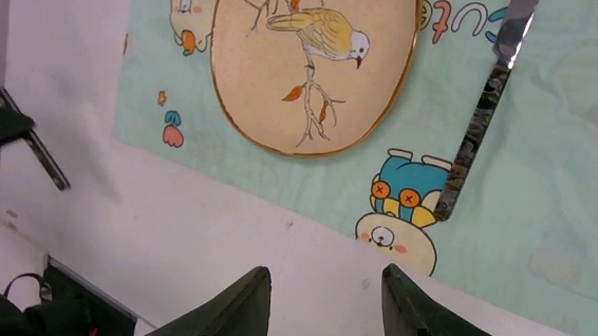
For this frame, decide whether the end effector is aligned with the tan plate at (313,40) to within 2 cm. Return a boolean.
False
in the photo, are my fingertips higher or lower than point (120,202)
Lower
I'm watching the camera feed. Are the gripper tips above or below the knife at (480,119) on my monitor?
Below
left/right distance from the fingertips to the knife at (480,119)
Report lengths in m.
0.105 right
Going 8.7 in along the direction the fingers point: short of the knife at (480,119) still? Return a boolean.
False
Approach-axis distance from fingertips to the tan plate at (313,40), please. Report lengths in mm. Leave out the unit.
254
